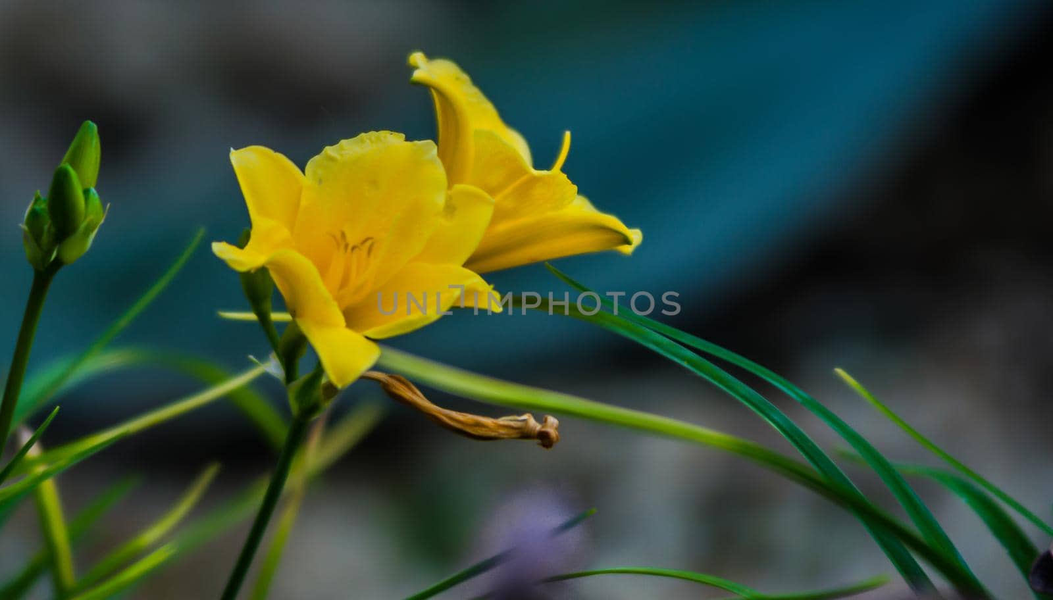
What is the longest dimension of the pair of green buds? About 38 mm
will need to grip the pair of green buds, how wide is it About 18 mm
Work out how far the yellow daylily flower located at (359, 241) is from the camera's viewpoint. About 267 mm
